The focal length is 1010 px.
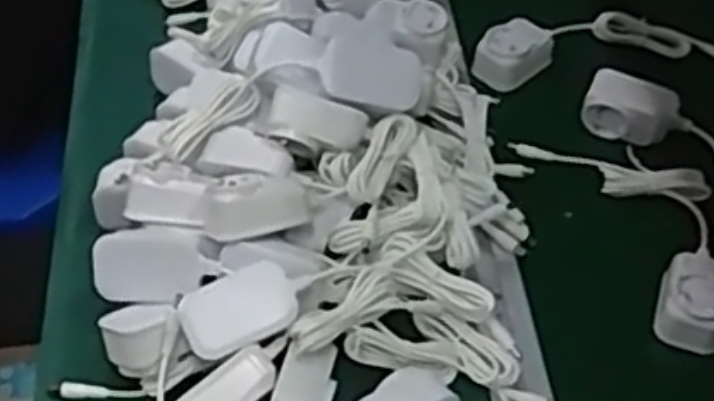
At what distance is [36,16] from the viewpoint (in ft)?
4.167

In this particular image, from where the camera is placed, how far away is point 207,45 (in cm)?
80.4

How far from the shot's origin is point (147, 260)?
653 millimetres

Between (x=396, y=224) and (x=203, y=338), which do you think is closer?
(x=203, y=338)

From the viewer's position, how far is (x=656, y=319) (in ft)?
2.275

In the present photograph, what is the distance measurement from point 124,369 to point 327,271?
5.64 inches

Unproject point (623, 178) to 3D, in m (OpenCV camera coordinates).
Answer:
(0.203, -0.017, 0.776)

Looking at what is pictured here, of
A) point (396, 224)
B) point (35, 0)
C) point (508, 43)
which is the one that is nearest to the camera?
point (396, 224)

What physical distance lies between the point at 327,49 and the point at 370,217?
125 millimetres

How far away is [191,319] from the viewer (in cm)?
62.3

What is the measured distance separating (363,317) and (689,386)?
24.6 cm

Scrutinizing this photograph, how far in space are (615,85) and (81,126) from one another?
0.422 m

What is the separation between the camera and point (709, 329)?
2.221 feet

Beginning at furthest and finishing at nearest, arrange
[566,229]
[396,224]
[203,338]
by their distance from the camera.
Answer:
[566,229] → [396,224] → [203,338]

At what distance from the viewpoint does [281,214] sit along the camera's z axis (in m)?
0.658

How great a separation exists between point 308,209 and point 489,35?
264 mm

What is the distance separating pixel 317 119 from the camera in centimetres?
70.3

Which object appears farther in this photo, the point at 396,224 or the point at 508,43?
the point at 508,43

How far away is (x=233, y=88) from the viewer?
71.6 cm

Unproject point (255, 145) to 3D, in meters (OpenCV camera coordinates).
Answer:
(-0.072, -0.039, 0.710)

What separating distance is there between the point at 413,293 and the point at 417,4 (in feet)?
0.882

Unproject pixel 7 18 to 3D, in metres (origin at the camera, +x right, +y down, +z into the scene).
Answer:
(-0.451, -0.235, 1.285)

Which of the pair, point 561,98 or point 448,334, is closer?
point 448,334
